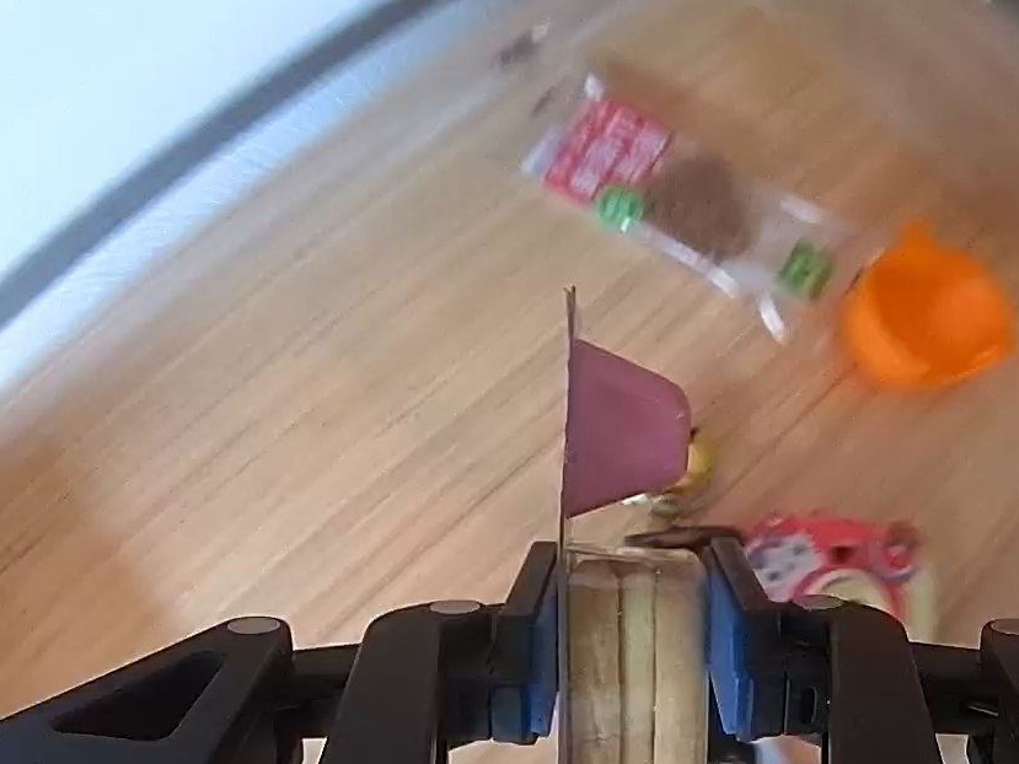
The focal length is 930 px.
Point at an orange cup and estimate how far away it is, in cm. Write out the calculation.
Pixel: (928, 316)
Edge pixels: (867, 266), (978, 371)
Apparent span = sqrt((978 - 867)^2 + (371 - 266)^2) = 153 px
Physical span: about 4.4 cm
Distance from the camera = focal length * physical span / apparent span = 930 * 4.4 / 153 = 26.7 cm
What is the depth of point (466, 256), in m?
0.272
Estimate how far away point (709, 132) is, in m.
0.294
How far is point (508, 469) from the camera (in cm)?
25.1
